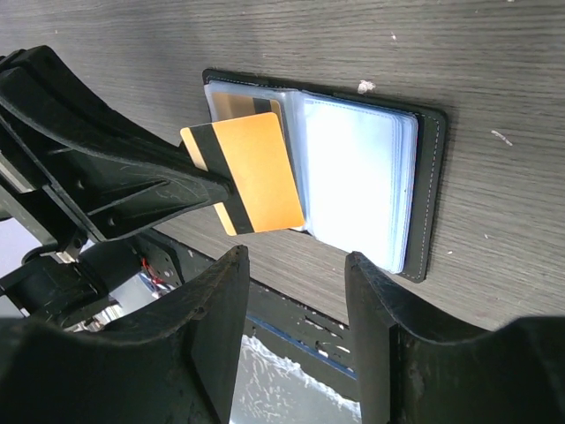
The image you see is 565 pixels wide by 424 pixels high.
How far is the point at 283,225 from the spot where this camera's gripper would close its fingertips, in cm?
9.6

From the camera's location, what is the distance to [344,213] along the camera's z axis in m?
0.221

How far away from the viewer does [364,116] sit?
0.584 ft

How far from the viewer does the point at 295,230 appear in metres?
0.277

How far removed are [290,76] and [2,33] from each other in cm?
41.5

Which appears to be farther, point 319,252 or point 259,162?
point 319,252

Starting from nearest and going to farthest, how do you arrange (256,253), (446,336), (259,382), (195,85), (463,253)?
(446,336)
(463,253)
(195,85)
(256,253)
(259,382)

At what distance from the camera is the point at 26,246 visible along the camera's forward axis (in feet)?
2.365

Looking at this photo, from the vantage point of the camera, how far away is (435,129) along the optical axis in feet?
0.534

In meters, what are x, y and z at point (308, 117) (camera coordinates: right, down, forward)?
(0.014, -0.050, 0.201)

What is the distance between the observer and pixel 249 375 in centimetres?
52.0

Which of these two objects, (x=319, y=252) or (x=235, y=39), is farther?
(x=319, y=252)

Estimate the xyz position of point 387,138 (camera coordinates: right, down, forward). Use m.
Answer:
(0.049, -0.034, 0.175)

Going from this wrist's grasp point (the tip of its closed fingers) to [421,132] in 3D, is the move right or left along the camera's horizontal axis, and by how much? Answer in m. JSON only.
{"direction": "right", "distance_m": 0.056}

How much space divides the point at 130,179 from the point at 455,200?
175 millimetres

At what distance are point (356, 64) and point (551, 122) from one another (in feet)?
0.279

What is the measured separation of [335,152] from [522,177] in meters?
0.088

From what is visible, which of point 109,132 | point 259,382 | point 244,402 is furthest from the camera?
point 244,402

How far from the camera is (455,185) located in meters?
0.175

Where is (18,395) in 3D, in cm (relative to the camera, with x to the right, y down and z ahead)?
(-2.3, 1.6, 3.4)

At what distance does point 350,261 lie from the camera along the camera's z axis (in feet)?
0.432

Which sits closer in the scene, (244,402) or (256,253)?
(256,253)

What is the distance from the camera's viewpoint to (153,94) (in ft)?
0.998

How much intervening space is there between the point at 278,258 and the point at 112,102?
210 millimetres

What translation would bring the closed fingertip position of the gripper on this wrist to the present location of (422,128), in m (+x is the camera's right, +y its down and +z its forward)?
(0.057, -0.054, 0.016)

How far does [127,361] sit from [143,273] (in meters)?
0.535

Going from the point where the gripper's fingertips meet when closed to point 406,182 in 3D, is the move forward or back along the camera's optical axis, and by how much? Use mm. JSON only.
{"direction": "forward", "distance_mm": 31}
